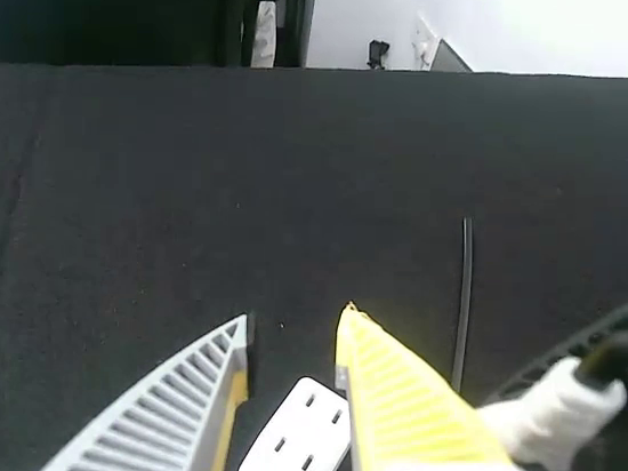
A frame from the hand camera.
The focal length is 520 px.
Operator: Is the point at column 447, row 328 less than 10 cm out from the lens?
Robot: no
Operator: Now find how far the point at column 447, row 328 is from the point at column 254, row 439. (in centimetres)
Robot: 10.5 cm
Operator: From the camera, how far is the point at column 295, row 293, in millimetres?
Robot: 253 mm
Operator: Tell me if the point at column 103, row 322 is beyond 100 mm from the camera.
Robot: yes
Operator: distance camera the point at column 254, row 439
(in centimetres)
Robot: 20.5 cm
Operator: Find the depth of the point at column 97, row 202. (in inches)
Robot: 10.9 in
